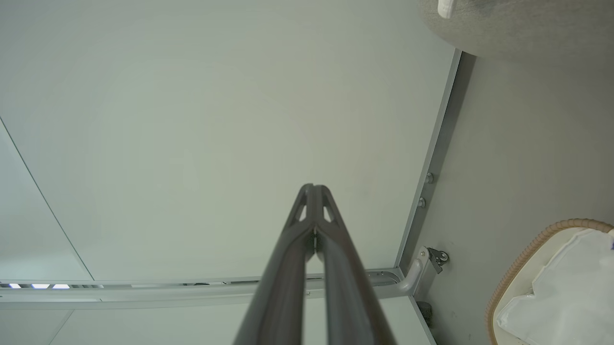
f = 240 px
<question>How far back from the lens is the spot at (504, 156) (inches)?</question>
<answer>20.7 inches</answer>
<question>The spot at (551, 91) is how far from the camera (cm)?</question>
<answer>41.8 centimetres</answer>
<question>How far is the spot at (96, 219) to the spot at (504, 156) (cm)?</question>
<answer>112.8 centimetres</answer>
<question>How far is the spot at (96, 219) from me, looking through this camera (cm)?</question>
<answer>70.2 centimetres</answer>
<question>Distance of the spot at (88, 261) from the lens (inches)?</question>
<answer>30.7 inches</answer>
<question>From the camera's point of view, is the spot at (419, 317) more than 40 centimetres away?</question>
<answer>Yes</answer>
